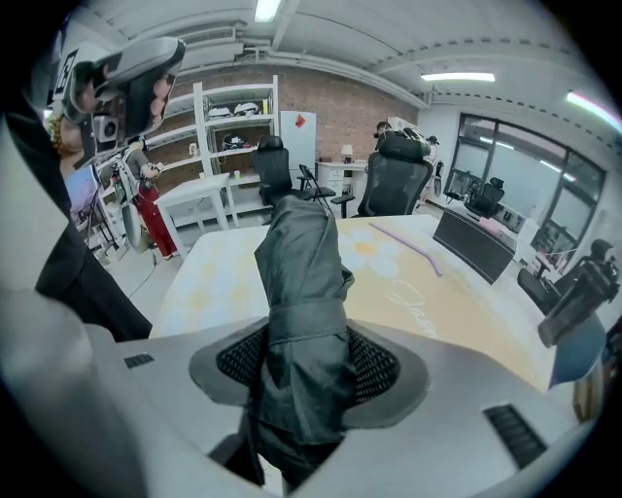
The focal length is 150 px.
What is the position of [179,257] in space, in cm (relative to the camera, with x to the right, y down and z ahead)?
(-160.7, 12.3, 146.2)

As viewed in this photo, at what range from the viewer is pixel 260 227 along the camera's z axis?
37.6 cm

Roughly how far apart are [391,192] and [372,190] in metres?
0.162

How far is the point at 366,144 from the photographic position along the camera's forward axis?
2923 mm

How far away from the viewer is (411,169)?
3.030 feet

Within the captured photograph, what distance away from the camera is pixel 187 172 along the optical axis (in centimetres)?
190.0

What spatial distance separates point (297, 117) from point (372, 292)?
246.2 cm

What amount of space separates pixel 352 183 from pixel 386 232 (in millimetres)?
3257

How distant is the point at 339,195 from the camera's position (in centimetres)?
281.1

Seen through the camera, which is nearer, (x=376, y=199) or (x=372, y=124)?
(x=376, y=199)

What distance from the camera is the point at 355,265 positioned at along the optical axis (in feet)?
0.873

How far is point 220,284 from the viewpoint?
0.737 ft

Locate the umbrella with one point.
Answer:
[302,292]

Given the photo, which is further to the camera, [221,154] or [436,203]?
[436,203]

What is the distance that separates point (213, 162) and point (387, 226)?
98.80 inches

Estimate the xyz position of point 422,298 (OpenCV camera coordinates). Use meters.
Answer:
(0.185, 0.083, 0.199)

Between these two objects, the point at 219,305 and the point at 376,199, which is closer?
the point at 219,305

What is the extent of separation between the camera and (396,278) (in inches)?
9.29
